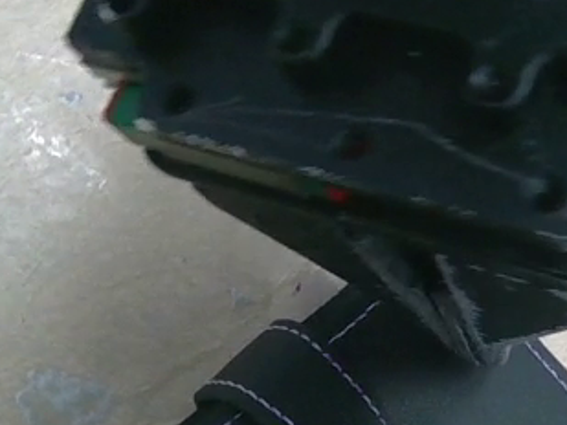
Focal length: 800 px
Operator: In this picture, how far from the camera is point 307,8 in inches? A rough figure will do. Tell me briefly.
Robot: Maybe 3 in.
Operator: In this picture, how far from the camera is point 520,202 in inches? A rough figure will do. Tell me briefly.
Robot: Maybe 3 in.
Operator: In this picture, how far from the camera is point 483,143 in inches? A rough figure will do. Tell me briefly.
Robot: Maybe 3 in.
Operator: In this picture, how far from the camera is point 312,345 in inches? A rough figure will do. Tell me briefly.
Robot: Maybe 6 in.
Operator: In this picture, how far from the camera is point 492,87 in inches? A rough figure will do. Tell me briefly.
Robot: Maybe 3 in.
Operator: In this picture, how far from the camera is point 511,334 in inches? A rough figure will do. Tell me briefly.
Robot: Maybe 5 in.
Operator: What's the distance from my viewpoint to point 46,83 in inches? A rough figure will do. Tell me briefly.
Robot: Depth: 7 in.
